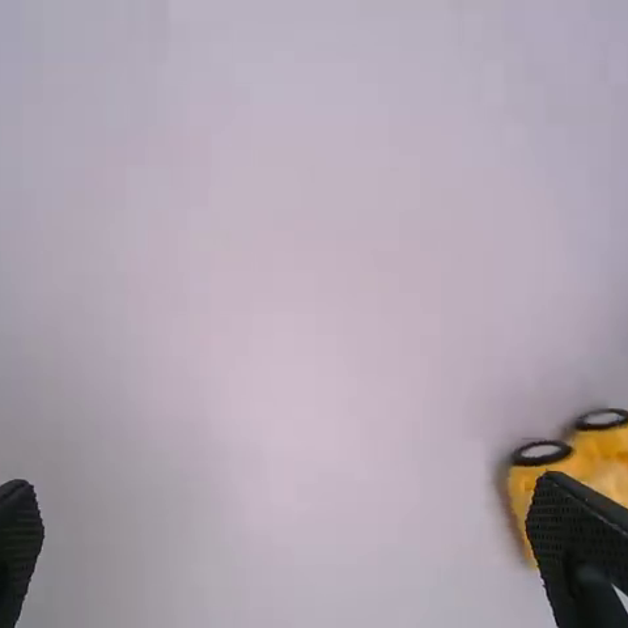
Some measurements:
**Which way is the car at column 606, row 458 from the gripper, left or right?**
right

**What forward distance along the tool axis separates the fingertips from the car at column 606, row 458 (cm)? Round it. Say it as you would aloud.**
thirteen centimetres

